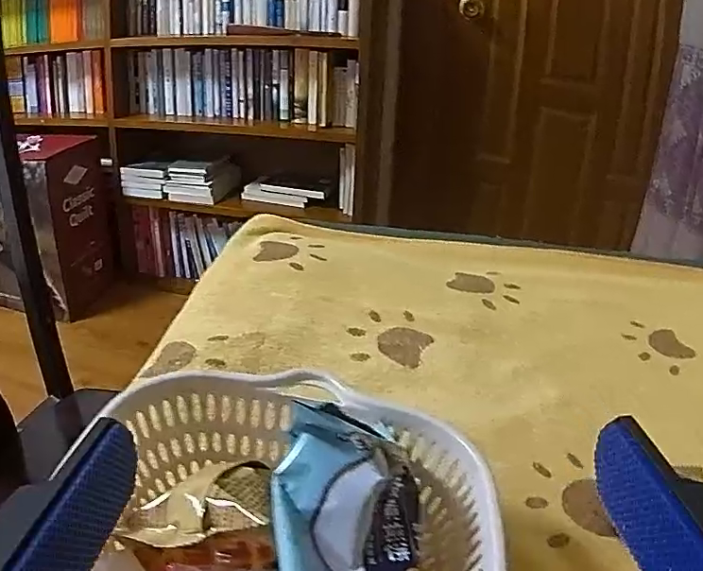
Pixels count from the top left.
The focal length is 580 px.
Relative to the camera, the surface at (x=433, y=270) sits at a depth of 50 centimeters.
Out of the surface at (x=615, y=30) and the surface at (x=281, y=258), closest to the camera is the surface at (x=281, y=258).
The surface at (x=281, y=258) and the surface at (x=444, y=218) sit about 142 centimeters from each other.
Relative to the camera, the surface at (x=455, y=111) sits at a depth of 168 centimeters.
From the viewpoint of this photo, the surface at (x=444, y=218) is 184 centimeters away.
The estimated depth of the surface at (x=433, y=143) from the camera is 174 centimeters.
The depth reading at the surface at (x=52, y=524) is 8 centimeters.
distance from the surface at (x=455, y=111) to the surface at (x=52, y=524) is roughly 173 centimeters
